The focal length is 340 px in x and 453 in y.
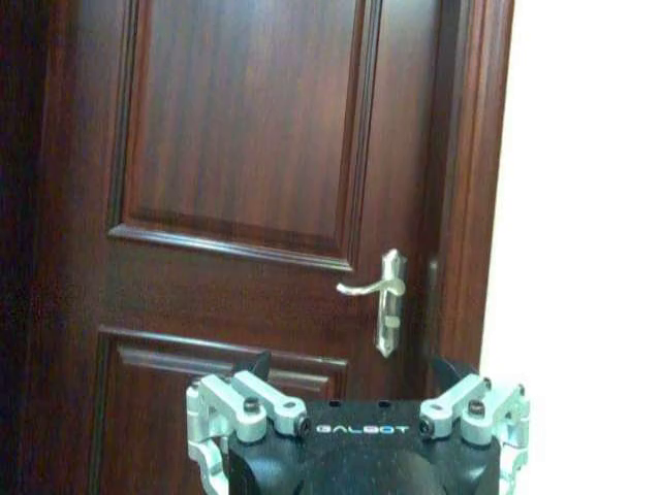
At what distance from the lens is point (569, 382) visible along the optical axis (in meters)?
0.554

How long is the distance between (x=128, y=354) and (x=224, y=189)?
28.5 centimetres

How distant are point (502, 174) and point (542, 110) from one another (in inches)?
3.98

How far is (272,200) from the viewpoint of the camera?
617 mm

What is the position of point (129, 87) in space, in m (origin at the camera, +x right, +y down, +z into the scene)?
(-0.363, -0.219, 0.591)

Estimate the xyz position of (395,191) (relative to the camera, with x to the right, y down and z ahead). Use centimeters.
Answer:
(10.8, -8.6, 62.7)

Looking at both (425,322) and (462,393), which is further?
(425,322)

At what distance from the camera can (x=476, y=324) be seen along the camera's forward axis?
0.514 meters

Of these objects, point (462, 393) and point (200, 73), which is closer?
point (462, 393)

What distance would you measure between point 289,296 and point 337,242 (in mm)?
114

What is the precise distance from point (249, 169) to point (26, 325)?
427mm

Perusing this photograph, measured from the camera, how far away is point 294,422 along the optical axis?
152 mm

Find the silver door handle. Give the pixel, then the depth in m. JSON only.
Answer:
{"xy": [381, 301], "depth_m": 0.616}

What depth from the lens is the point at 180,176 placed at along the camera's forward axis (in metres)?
0.606

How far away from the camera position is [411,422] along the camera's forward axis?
15.9 cm

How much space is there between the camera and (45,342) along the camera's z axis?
0.596m

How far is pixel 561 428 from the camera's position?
0.555m
